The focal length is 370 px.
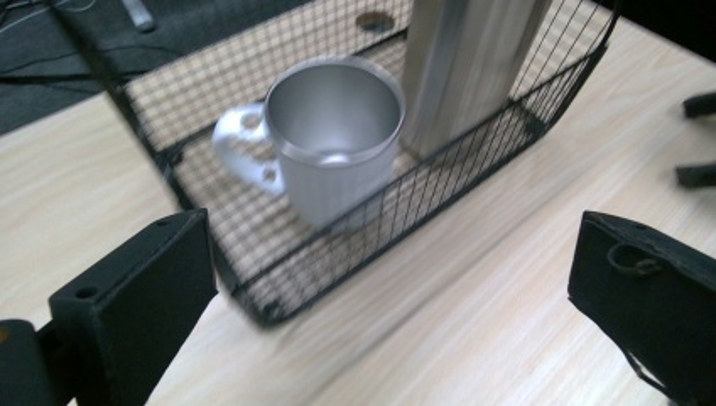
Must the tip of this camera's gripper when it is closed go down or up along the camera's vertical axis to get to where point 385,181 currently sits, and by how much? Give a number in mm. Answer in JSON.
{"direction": "up", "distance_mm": 23}

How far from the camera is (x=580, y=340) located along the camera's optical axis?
0.860 feet

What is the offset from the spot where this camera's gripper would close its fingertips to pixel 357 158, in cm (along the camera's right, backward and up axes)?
(-1.0, -10.8, 3.5)

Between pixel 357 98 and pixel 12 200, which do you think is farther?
pixel 12 200

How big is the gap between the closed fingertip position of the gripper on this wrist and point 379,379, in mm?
176

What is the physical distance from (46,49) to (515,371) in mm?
1861

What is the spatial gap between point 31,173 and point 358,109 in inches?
12.18

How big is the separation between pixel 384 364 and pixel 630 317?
0.207 metres

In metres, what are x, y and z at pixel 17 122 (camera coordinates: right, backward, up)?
(-1.119, -1.197, 0.265)

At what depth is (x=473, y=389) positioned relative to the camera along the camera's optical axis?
24.6 cm

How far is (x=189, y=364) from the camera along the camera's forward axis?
0.253 m

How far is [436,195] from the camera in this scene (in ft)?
1.053

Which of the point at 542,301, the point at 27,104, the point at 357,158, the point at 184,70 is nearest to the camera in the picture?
the point at 357,158

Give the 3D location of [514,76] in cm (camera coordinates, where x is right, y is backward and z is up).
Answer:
(11.3, -26.5, 9.2)

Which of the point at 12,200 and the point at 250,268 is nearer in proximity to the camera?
the point at 250,268

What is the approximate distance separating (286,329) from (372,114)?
0.560 ft

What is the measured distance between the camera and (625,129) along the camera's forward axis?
0.366 m

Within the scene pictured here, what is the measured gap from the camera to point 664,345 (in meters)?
0.064

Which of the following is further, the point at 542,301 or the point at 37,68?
the point at 37,68

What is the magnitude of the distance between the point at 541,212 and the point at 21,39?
76.32 inches

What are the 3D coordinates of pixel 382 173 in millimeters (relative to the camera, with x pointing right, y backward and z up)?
(16, -245, 20)

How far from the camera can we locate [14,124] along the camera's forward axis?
119.1 centimetres

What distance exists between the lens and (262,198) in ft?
1.054

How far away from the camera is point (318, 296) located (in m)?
0.275

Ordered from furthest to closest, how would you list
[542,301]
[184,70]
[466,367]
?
[184,70] > [542,301] > [466,367]

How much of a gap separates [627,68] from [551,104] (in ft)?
0.484

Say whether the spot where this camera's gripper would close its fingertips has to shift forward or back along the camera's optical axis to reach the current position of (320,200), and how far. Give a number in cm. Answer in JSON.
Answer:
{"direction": "forward", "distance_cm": 14.1}
